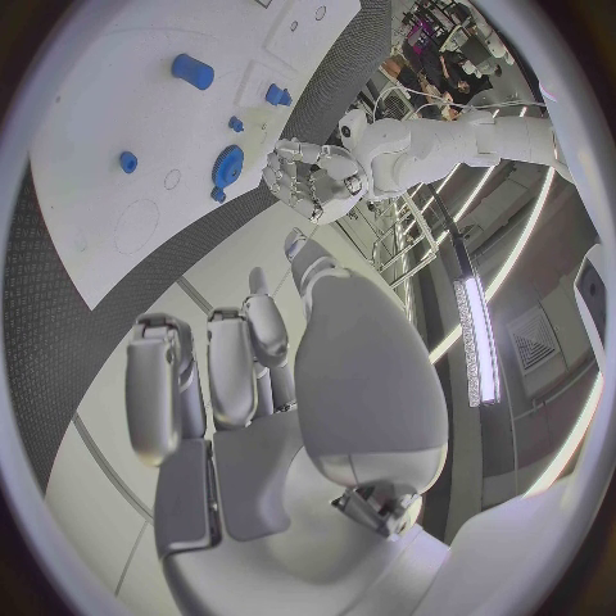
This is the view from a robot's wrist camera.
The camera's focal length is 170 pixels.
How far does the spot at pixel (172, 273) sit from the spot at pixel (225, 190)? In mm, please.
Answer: About 165 mm.
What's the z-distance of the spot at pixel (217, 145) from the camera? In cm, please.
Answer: About 18 cm.
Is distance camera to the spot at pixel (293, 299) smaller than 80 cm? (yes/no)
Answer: No.
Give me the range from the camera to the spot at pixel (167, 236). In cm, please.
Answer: About 21 cm.
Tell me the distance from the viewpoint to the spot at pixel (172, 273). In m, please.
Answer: About 0.28 m.
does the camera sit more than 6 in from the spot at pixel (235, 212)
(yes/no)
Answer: Yes.
